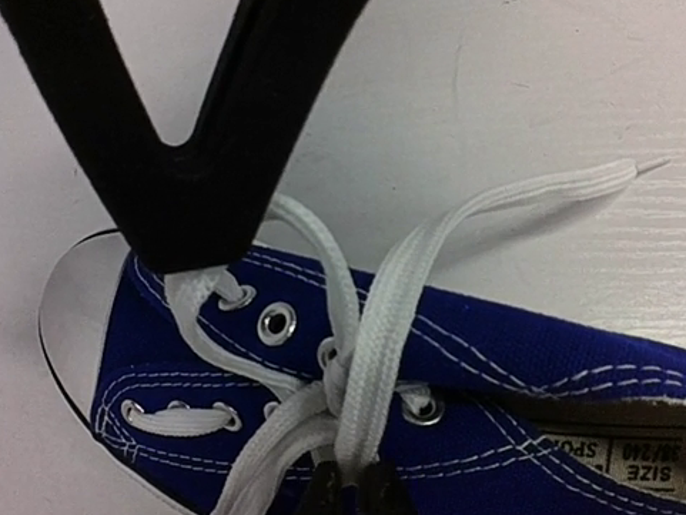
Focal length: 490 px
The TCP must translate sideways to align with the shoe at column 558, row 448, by 4.1 cm right.
